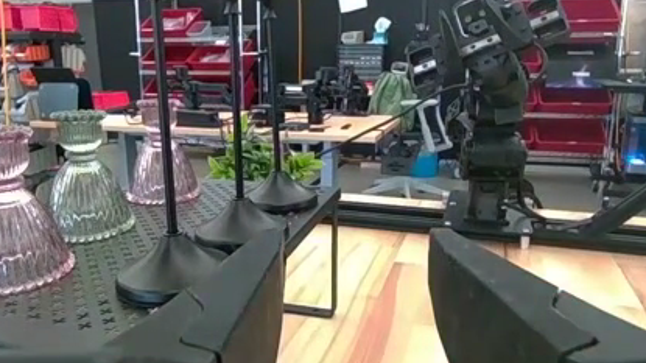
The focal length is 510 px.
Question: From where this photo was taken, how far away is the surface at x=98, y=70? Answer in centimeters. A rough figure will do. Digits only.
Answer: 521

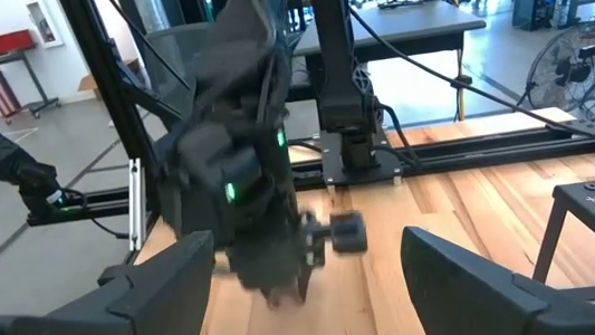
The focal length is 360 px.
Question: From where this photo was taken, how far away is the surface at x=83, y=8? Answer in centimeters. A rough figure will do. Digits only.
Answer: 49

